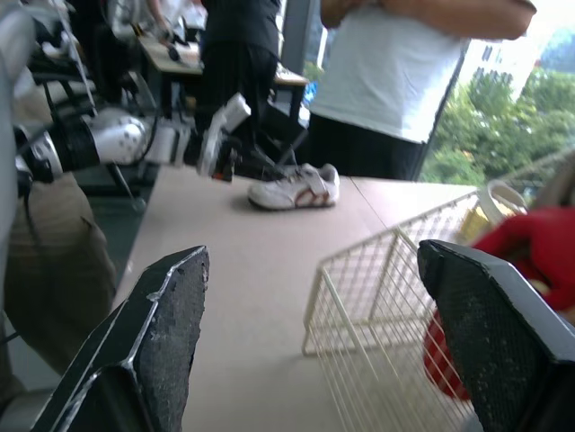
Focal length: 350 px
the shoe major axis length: 15.2 cm.
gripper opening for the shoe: 6.4 cm.
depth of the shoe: 57.2 cm.
